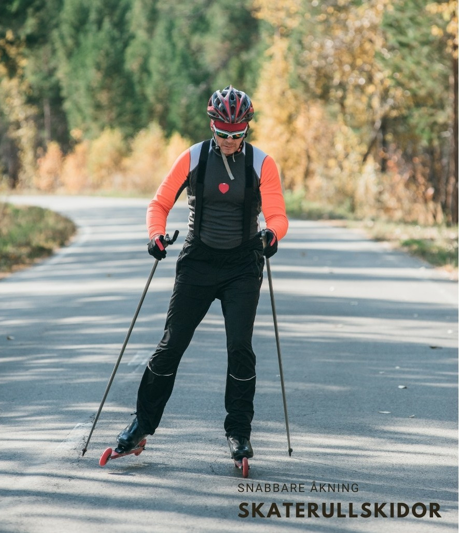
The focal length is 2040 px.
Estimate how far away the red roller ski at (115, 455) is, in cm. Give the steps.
Opposite edges: (99, 459), (145, 444)
Physical size ≈ 27.2 cm
Apparent size = √((145 − 99)² + (459 − 444)²) = 48 px
Distance = focal length × physical size / apparent size = 2040 × 27.2 / 48 = 1156.0 cm
